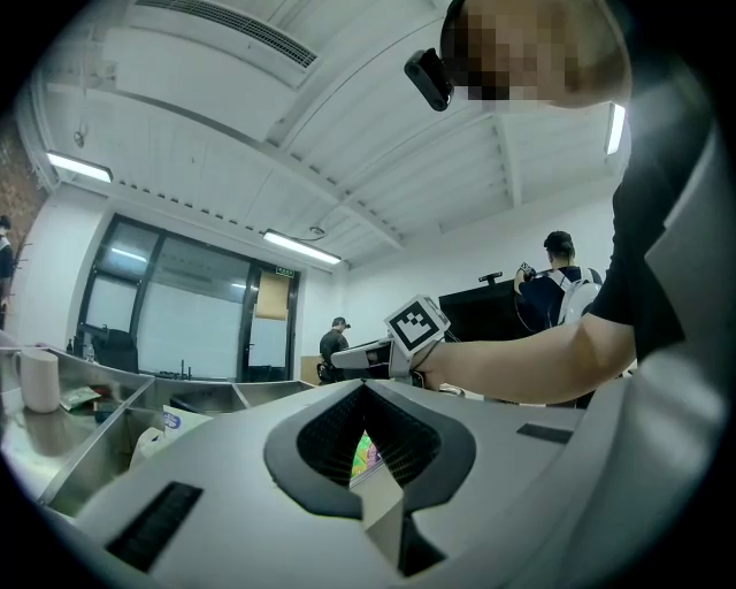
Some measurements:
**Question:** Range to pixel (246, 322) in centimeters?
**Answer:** 263 cm

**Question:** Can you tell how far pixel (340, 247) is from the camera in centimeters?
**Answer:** 332 cm

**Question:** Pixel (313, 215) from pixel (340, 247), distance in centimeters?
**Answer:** 101 cm

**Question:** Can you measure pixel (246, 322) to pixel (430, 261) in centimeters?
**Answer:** 327 cm

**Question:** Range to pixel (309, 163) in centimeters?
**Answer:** 158 cm

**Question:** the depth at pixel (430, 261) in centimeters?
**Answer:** 269 cm

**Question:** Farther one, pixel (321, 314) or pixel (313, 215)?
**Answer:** pixel (321, 314)

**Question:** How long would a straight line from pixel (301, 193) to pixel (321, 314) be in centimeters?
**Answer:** 223 cm

